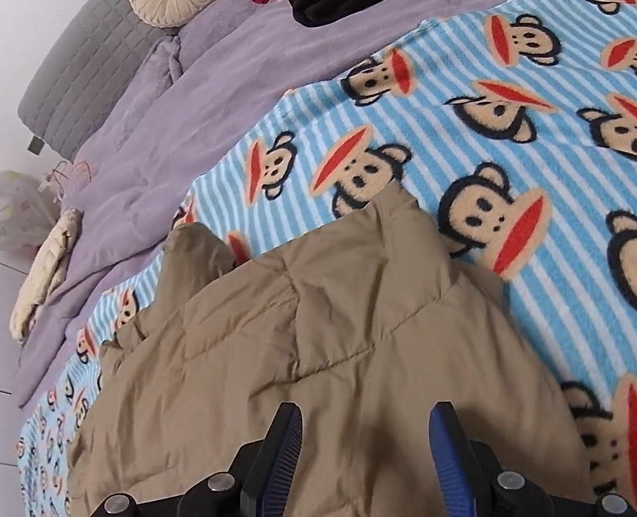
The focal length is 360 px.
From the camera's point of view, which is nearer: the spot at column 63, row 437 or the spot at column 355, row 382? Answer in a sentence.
Of the two, the spot at column 63, row 437 and the spot at column 355, row 382, the one nearest the camera is the spot at column 355, row 382.
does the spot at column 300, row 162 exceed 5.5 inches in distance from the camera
yep
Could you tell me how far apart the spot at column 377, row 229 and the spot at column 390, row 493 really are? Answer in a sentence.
In the real scene, the spot at column 377, row 229 and the spot at column 390, row 493 are separated by 5.4 inches, point to point.
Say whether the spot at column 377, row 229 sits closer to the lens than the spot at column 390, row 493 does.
nope
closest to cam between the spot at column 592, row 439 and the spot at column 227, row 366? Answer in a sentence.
Comparing the spot at column 592, row 439 with the spot at column 227, row 366, the nearer to the camera is the spot at column 592, row 439.
